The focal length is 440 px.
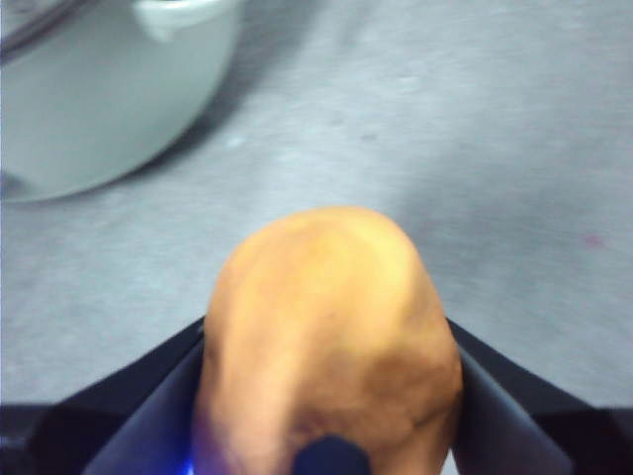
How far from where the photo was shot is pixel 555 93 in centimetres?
30.4

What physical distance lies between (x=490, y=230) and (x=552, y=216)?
0.04 metres

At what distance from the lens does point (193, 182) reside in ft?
0.94

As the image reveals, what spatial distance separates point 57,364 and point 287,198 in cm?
16.9

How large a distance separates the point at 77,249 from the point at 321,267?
0.795ft

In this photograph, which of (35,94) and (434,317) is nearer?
(434,317)

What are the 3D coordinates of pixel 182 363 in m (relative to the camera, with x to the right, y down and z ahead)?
(-0.035, 0.031, 0.110)

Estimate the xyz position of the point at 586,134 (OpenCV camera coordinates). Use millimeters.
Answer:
(175, -68, 300)

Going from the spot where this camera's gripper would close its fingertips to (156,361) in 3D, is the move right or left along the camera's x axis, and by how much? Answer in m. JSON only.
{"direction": "left", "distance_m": 0.037}

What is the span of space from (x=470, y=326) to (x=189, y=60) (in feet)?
0.72

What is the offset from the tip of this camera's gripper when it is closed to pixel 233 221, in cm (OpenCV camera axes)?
(-5.8, -3.5, 15.0)

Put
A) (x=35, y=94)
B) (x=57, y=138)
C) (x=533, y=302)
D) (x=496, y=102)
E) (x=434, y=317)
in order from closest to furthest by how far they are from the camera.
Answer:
(x=434, y=317)
(x=35, y=94)
(x=57, y=138)
(x=533, y=302)
(x=496, y=102)

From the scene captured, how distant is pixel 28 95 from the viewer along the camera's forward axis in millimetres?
171

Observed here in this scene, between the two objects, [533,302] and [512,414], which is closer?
[512,414]

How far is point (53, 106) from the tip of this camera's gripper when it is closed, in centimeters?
14.4

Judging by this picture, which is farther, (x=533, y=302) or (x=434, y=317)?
(x=533, y=302)

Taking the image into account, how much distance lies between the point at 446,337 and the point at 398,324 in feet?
0.07

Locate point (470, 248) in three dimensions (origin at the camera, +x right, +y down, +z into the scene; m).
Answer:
(0.093, 0.008, 0.285)

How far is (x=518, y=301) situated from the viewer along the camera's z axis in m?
0.28

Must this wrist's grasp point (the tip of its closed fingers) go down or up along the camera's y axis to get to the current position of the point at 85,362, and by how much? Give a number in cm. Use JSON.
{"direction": "down", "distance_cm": 4.9}

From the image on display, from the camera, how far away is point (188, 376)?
0.374ft

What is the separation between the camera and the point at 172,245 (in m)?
0.28

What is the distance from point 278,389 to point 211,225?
0.22 metres

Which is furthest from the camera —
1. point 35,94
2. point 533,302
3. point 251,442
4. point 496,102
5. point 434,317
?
point 496,102

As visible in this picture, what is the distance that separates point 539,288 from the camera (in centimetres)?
28.1

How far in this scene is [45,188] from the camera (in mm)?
237

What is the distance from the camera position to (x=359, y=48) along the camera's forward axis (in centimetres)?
30.7
